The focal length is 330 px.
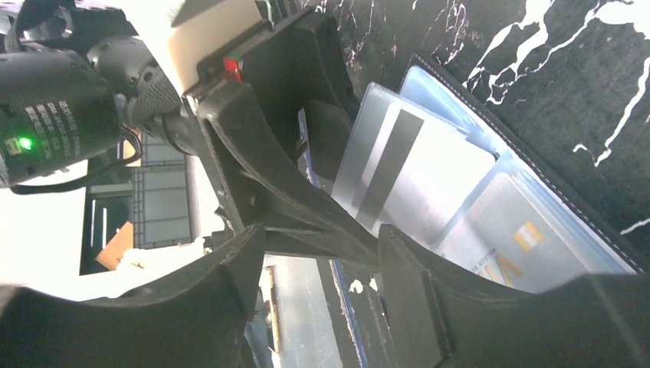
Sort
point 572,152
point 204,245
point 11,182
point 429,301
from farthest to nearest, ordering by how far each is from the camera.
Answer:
1. point 204,245
2. point 11,182
3. point 572,152
4. point 429,301

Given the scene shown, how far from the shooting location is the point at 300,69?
0.579 feet

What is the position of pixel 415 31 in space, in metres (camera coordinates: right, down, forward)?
(0.053, -0.093, 0.197)

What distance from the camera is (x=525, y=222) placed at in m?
0.13

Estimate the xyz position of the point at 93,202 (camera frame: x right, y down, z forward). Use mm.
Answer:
(-1792, 112, 2537)

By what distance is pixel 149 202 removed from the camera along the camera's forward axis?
2287mm

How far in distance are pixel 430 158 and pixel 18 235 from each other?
10.503 feet

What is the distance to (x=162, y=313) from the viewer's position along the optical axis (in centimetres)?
6.6

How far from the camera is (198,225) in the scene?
2.31 m

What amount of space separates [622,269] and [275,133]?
0.507 ft

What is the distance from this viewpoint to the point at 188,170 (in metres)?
2.46

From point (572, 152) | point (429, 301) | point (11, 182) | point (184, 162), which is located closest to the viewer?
point (429, 301)

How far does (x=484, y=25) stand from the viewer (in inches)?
5.94

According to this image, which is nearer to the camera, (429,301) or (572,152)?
(429,301)

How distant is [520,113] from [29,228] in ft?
10.58

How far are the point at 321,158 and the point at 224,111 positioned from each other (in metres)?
0.10

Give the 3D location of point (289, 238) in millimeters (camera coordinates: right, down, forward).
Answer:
(-21, 29, 190)

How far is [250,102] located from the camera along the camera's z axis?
0.13 meters

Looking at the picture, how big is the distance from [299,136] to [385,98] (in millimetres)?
64

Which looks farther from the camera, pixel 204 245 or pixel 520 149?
pixel 204 245

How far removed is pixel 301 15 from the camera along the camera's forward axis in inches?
6.44

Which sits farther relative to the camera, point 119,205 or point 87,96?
point 119,205
